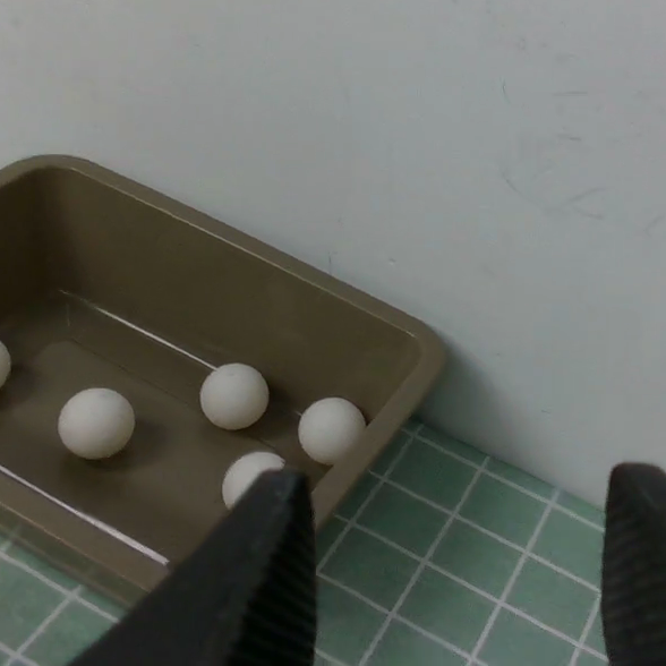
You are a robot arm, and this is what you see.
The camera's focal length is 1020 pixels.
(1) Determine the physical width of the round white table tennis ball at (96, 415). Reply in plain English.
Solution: The round white table tennis ball at (96, 415): about 4.0 cm.
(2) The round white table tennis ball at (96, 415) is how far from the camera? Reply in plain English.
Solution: Its depth is about 57.4 cm.
